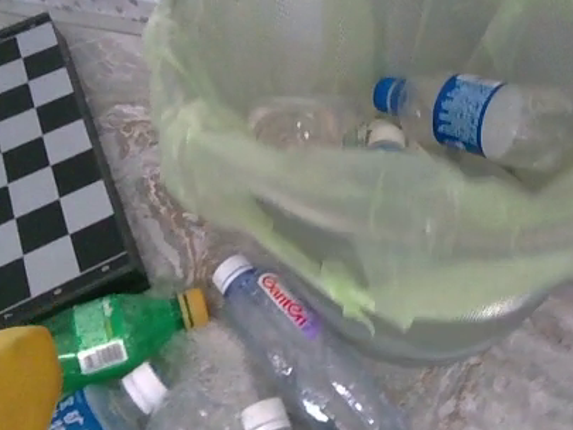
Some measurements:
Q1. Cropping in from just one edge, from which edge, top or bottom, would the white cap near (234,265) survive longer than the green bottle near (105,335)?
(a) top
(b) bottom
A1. (b)

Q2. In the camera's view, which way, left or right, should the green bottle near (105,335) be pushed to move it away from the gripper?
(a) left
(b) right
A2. (a)

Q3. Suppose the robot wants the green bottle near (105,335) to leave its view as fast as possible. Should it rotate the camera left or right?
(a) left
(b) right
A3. (b)

